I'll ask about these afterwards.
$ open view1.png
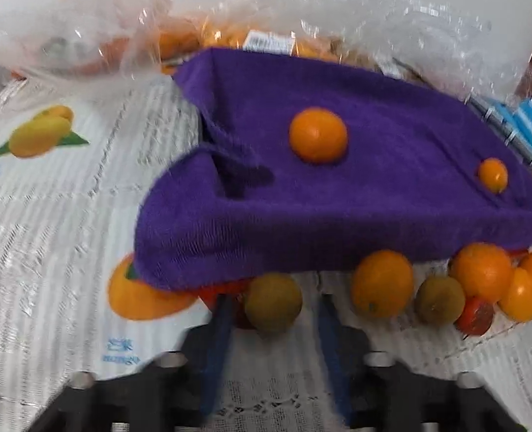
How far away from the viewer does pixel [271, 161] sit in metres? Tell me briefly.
0.195 metres.

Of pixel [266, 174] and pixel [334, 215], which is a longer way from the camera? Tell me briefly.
Probably pixel [266, 174].

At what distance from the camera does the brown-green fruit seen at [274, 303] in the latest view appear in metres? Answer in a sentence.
The camera is 0.117 metres from the brown-green fruit seen at [274, 303] in the latest view.

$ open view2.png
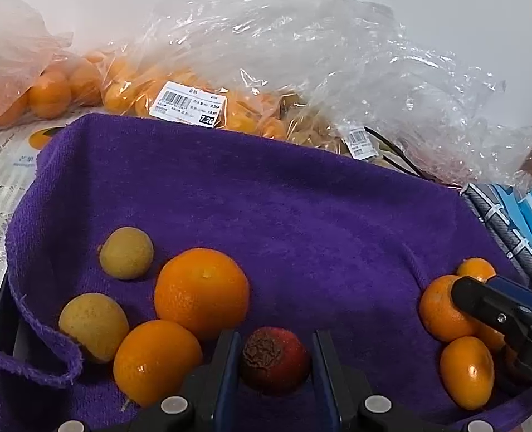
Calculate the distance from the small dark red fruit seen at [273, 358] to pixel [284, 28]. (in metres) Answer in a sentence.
My estimate is 0.322 metres.

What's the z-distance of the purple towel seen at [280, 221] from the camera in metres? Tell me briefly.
Close to 0.222 metres.

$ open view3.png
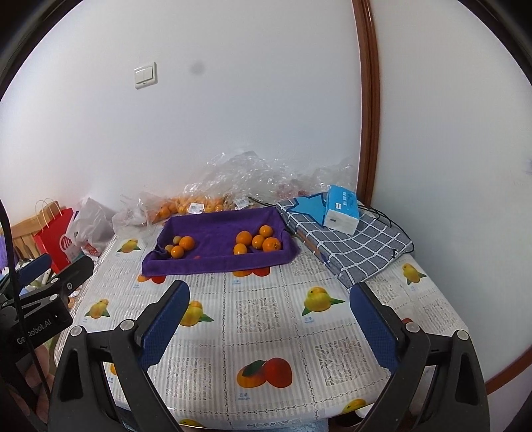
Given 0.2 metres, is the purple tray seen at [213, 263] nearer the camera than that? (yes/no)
No

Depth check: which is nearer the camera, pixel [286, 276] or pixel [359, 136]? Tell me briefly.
Pixel [286, 276].

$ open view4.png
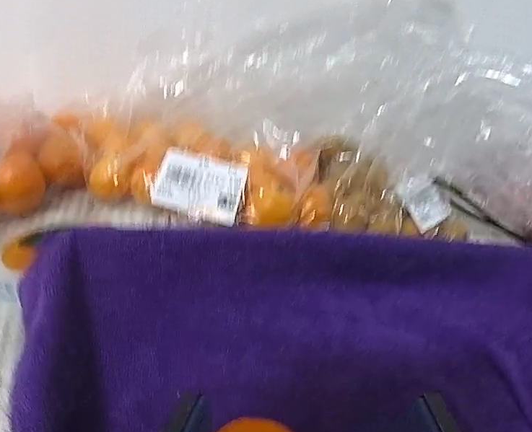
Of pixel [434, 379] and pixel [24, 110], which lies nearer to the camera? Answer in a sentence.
Pixel [434, 379] is nearer.

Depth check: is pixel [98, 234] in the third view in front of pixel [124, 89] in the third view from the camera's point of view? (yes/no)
No

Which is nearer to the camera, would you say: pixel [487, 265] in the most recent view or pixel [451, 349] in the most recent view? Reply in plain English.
Pixel [451, 349] in the most recent view, by the look of it.

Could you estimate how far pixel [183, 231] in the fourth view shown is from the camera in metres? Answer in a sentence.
The camera is 0.219 metres from pixel [183, 231] in the fourth view shown.

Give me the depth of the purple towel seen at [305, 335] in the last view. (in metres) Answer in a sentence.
The depth is 0.219 metres.

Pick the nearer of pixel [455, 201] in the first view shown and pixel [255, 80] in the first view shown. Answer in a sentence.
Pixel [455, 201] in the first view shown is closest.

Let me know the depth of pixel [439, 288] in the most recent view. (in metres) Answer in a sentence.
That's 0.259 metres.

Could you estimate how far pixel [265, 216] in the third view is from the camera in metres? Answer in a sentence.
It's 0.583 metres away.

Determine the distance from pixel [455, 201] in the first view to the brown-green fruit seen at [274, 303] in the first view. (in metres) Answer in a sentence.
The distance is about 0.184 metres.

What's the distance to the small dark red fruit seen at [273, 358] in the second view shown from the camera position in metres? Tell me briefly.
About 0.105 metres from the camera.

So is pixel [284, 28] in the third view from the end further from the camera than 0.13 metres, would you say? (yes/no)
Yes

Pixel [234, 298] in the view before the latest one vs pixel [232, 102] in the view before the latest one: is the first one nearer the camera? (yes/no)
Yes

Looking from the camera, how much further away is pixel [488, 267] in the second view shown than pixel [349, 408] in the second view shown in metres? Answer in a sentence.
My estimate is 0.147 metres.

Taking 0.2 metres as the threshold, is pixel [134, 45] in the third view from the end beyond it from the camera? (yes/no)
Yes

